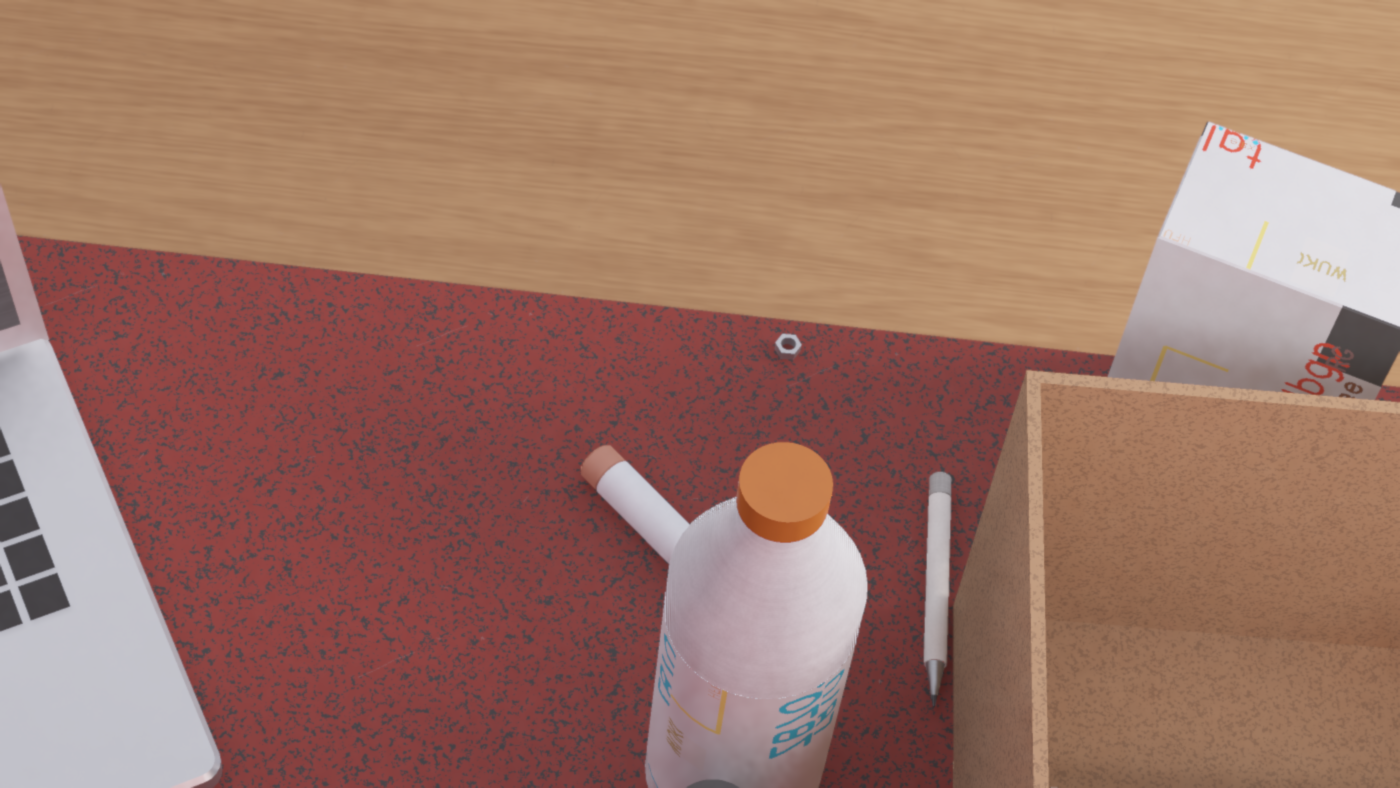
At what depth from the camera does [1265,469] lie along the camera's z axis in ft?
3.116

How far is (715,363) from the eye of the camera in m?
1.113

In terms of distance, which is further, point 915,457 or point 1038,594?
point 915,457

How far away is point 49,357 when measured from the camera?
1.076 metres

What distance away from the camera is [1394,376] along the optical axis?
7.269ft

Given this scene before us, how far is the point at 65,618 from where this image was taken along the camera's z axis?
1.010 meters

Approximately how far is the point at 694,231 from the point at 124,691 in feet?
4.255

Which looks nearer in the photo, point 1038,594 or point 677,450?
point 1038,594

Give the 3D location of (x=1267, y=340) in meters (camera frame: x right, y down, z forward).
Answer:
(0.214, -0.020, 0.985)

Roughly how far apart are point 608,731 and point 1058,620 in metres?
0.188

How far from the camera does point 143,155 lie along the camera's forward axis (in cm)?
225.2

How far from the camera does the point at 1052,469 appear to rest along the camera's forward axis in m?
0.958

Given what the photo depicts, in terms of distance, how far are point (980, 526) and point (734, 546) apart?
0.573 feet

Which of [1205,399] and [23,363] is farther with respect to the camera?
[23,363]

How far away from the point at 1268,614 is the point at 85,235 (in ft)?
4.591

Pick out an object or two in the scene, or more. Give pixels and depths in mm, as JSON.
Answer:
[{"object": "nut", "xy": [790, 341], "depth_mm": 1119}, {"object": "pen", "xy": [937, 580], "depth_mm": 1051}]

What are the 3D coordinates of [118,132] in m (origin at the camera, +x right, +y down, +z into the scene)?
(-0.505, -0.227, 2.264)

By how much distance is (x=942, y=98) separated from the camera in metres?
2.351
